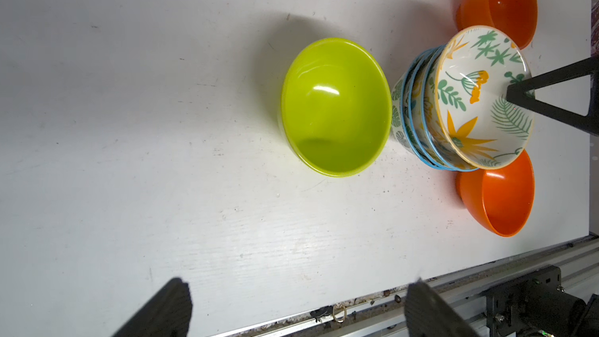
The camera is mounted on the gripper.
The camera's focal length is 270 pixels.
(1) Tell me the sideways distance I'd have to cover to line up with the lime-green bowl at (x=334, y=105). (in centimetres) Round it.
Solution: Right 3 centimeters.
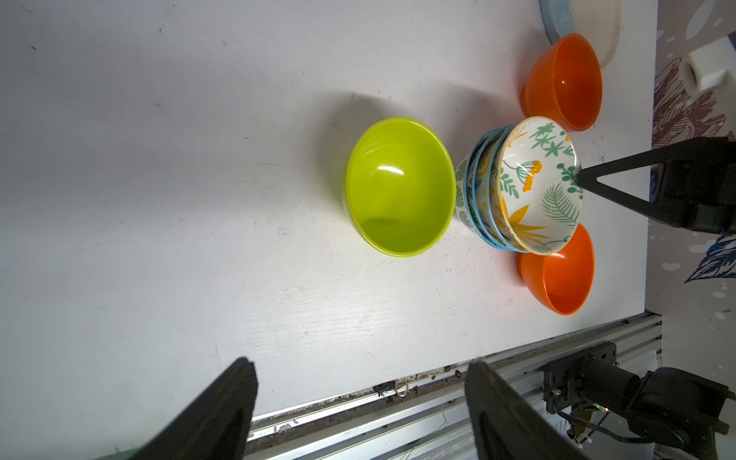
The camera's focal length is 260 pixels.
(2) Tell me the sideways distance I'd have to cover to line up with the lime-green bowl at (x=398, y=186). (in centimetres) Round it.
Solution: Right 3 centimeters.
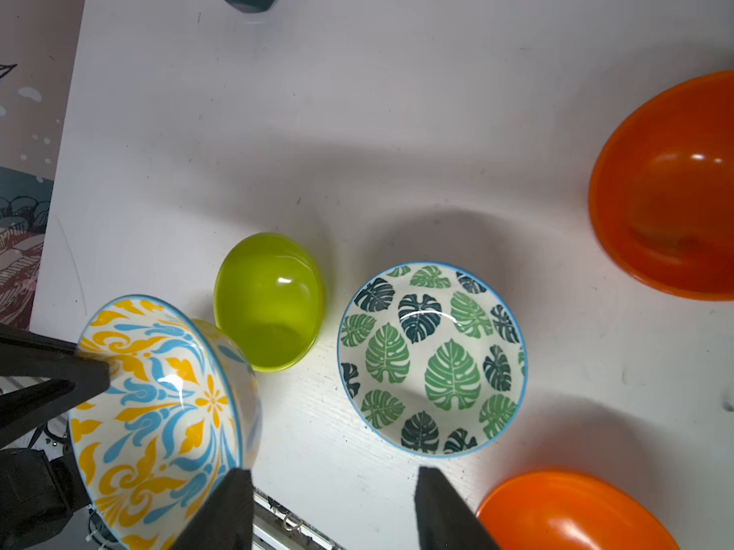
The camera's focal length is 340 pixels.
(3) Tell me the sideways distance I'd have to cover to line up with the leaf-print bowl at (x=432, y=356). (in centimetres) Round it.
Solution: Right 8 centimeters.
